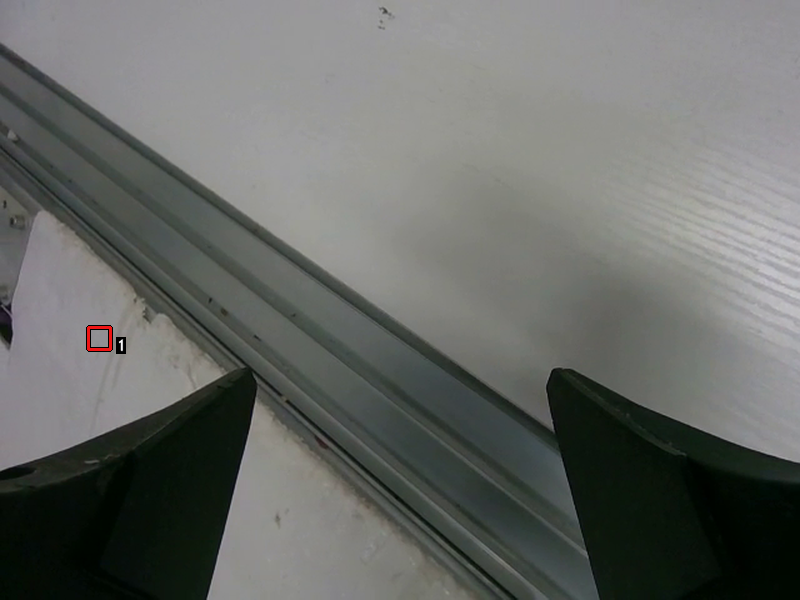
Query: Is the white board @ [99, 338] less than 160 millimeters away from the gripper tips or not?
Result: No
